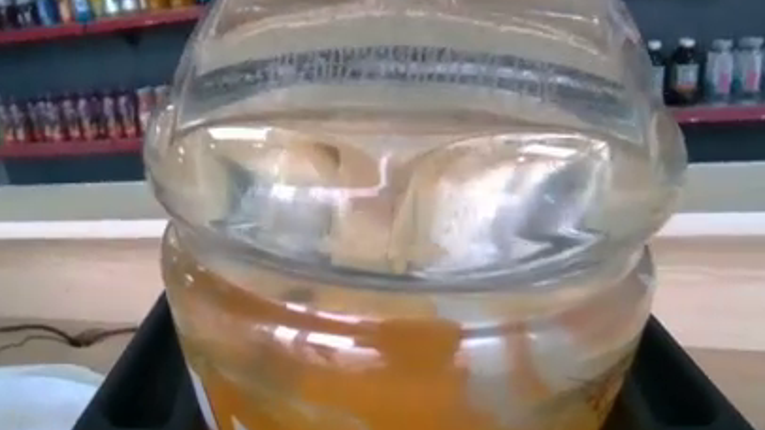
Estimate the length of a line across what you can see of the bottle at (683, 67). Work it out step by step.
Physical span ~ 17.9 cm
Opposite edges: (683, 38), (683, 104)
Span in pixels = 104 - 38 = 66 px
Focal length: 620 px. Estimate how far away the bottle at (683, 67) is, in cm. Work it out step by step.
Distance = focal length * physical span / span in pixels = 620 * 17.9 / 66 = 168.2 cm
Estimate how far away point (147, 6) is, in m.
2.081
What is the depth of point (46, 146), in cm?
226.7
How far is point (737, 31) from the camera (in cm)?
180.1
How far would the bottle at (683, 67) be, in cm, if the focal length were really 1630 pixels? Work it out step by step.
Distance = focal length * physical span / span in pixels = 1630 * 17.9 / 66 = 442.1 cm
